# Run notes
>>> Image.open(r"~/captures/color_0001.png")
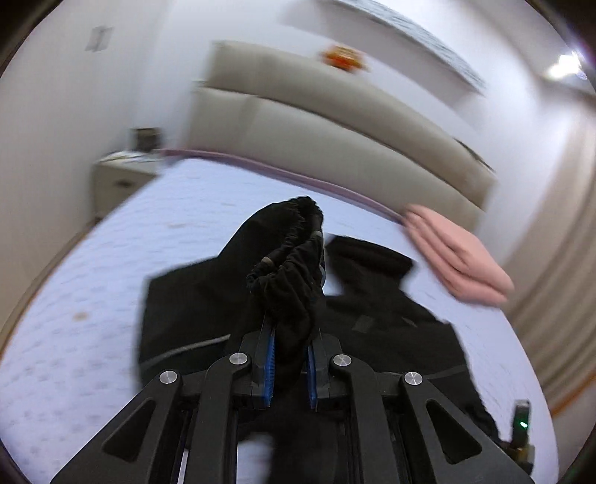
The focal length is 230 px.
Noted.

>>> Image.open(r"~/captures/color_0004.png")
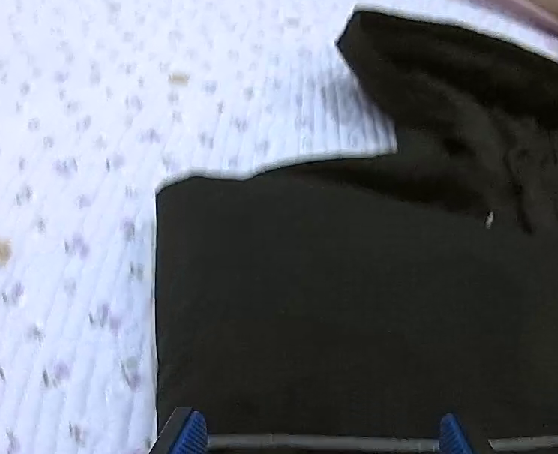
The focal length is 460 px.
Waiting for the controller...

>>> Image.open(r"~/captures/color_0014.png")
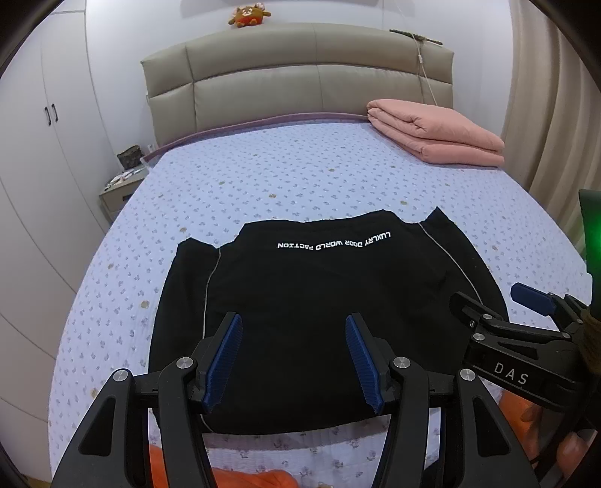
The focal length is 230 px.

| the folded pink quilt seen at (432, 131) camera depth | 68.2 cm |
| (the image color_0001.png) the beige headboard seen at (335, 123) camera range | 91.5 cm |
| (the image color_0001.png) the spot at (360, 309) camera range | 43.3 cm |
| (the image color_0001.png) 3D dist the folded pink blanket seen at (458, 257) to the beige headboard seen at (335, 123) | 77.5 cm |
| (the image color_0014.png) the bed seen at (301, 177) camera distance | 68.6 cm |
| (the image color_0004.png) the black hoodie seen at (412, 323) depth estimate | 20.1 cm |
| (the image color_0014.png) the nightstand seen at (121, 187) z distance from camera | 104.7 cm |
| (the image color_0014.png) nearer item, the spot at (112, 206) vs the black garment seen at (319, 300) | the black garment seen at (319, 300) |
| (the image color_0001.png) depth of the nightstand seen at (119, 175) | 83.0 cm |
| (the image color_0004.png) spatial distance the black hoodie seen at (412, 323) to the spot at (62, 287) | 17.3 cm |
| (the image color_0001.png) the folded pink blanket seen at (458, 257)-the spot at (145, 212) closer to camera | the spot at (145, 212) |
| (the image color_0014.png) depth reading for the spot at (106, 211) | 112.9 cm |
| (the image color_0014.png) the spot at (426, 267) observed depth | 30.7 cm |
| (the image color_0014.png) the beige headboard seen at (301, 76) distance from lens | 92.0 cm |
